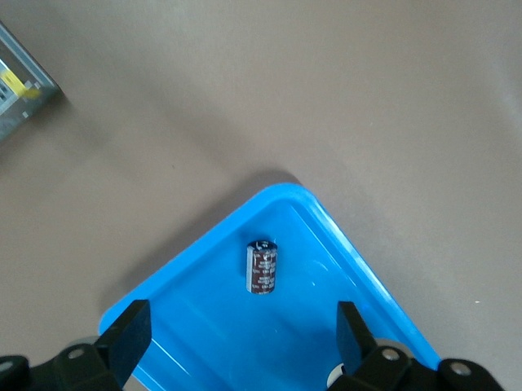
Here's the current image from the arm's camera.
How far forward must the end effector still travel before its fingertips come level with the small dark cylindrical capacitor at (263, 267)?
135 mm
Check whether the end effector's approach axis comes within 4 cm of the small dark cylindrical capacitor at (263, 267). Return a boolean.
True
